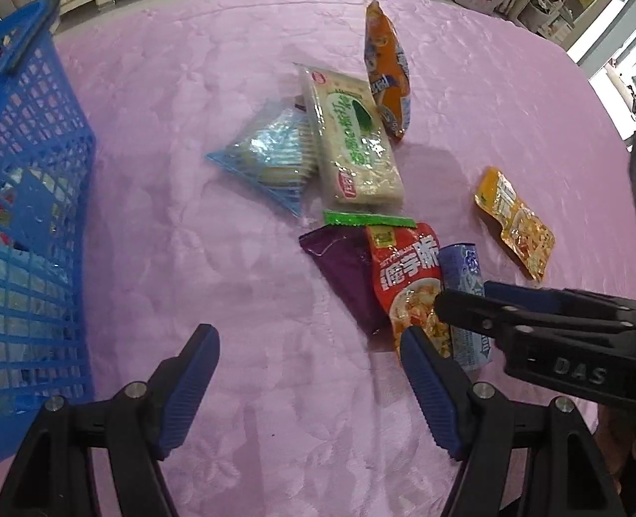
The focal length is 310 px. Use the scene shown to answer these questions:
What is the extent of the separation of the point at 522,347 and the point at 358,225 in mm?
110

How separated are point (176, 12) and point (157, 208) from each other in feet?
0.821

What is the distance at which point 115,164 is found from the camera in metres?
0.177

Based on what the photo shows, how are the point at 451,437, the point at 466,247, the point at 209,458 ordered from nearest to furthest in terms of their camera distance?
the point at 451,437 < the point at 209,458 < the point at 466,247

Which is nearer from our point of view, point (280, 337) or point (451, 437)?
point (451, 437)

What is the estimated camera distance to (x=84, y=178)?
0.162 metres

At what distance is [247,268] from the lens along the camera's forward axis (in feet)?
0.568

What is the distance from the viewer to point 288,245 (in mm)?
180

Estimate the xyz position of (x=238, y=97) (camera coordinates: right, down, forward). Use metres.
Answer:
(-0.060, -0.122, 0.204)

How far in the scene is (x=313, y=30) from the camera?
0.780ft

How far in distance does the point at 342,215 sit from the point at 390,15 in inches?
11.11

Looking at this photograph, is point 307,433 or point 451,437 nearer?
point 451,437

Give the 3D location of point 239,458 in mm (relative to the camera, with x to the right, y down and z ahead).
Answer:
(-44, 115, 143)

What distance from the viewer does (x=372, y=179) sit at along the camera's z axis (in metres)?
0.179

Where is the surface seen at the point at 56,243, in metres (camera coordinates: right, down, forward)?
(-0.144, -0.007, 0.123)

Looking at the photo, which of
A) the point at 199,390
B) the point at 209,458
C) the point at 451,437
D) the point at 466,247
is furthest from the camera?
the point at 466,247

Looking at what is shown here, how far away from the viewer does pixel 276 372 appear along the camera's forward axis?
0.526ft

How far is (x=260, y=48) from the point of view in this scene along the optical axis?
0.222 metres

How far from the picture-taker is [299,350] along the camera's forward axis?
0.542ft

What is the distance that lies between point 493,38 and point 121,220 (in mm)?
492

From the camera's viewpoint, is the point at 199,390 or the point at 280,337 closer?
the point at 199,390

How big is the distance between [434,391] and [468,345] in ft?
0.317

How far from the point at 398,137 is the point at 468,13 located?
33.0cm
